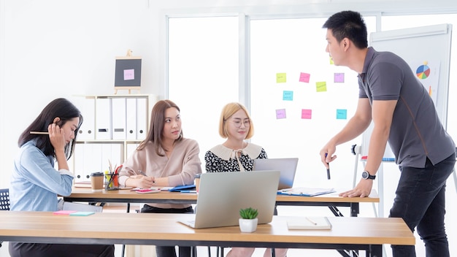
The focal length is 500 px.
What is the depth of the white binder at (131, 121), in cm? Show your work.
Opposite edges: (131, 98), (131, 140)
Physical size ≈ 36.2 cm
Size in the image = 140 - 98 = 42 px
Depth = focal length · physical size / size in the image = 500 · 36.2 / 42 = 431.0 cm
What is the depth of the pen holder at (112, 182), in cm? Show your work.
Opposite edges: (113, 172), (113, 190)
Physical size ≈ 10.2 cm
Size in the image = 190 - 172 = 18 px
Depth = focal length · physical size / size in the image = 500 · 10.2 / 18 = 283.3 cm
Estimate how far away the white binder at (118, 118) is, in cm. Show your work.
Opposite edges: (118, 97), (118, 139)
Physical size ≈ 36.2 cm
Size in the image = 139 - 97 = 42 px
Depth = focal length · physical size / size in the image = 500 · 36.2 / 42 = 431.0 cm
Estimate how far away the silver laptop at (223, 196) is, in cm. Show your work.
Opposite edges: (178, 221), (272, 217)
Physical size ≈ 32.6 cm
Size in the image = √((272 - 178)² + (221 - 217)²) = 94 px
Depth = focal length · physical size / size in the image = 500 · 32.6 / 94 = 173.4 cm
